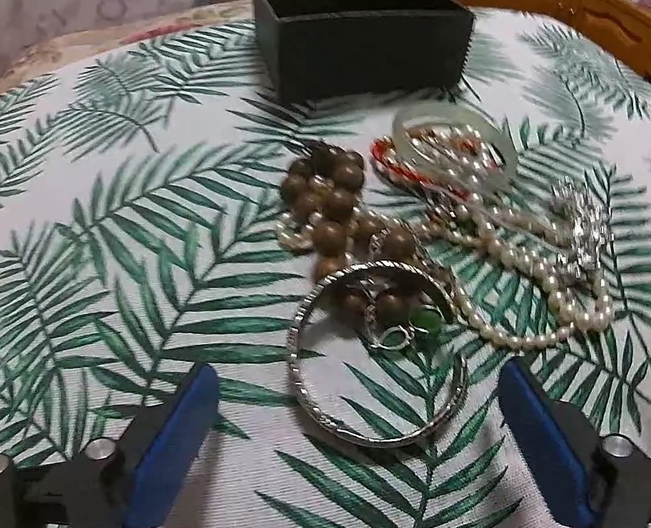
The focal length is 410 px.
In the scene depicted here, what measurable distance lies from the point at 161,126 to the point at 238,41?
0.129 metres

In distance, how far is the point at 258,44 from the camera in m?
0.283

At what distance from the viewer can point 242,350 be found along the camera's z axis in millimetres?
143

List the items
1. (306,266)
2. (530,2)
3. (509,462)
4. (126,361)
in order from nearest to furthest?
(509,462)
(126,361)
(306,266)
(530,2)

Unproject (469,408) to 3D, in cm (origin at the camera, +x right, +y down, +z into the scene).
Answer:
(4.9, 5.1, 12.9)

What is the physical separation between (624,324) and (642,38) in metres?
1.321

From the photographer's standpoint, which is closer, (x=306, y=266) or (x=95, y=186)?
(x=306, y=266)

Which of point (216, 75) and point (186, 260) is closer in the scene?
point (186, 260)

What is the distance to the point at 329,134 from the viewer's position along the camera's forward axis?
21.9 centimetres

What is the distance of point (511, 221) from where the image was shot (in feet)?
0.589

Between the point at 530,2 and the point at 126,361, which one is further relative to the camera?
the point at 530,2

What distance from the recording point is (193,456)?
96mm

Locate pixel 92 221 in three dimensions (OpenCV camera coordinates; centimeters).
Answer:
(-11.8, -2.1, 18.2)

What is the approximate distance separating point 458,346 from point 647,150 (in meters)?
0.240

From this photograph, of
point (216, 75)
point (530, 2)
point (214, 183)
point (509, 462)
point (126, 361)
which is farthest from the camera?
point (530, 2)

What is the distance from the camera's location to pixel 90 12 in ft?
4.833

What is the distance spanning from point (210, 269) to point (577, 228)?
17.5 centimetres

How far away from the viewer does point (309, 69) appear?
8.68 inches

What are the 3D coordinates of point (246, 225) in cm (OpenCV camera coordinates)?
(-3.5, -1.7, 17.9)

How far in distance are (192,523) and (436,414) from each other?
8.8 cm

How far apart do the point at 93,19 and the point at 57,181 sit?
2007 mm

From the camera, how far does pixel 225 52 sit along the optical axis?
0.952 feet

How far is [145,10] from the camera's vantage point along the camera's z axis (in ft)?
5.232
